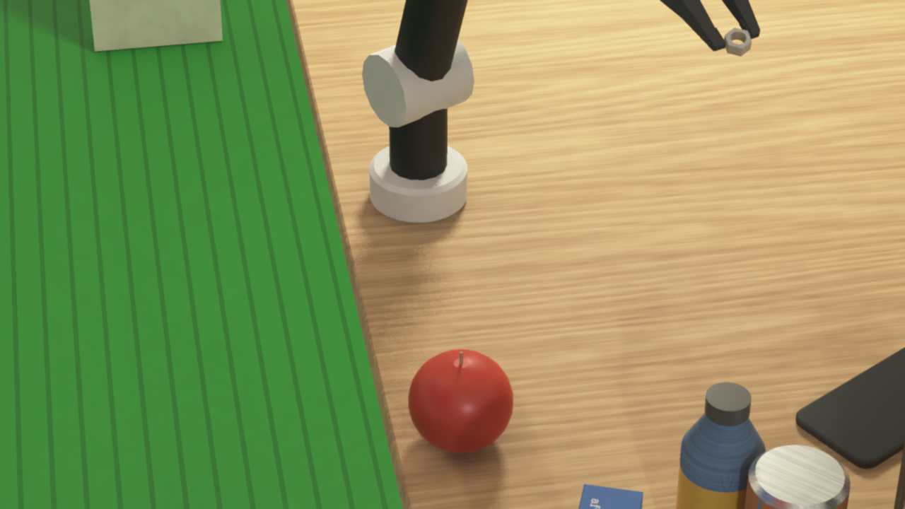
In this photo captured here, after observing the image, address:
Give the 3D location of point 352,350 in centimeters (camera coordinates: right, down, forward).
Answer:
(-12.9, 12.4, 291.3)

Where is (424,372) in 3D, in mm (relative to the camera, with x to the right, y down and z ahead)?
(-20, 86, 1645)

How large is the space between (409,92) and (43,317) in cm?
126.5

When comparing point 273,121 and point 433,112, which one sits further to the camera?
point 273,121

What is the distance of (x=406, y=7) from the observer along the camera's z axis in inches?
70.63

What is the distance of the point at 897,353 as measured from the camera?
175.3cm

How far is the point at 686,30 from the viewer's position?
216.3 cm

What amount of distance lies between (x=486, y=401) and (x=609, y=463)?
0.108 meters

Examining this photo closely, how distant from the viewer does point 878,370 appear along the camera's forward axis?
1.736m

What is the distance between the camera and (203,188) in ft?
10.526

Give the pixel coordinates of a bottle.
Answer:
[718,452]

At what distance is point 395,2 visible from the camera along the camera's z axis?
7.229ft

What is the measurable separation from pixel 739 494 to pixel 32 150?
6.468 feet

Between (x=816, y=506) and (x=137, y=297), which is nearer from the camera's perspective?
(x=816, y=506)

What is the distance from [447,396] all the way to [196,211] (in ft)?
5.206

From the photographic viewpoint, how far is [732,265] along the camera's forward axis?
185.9cm

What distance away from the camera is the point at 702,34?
150.1 centimetres

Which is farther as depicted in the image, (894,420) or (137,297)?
(137,297)
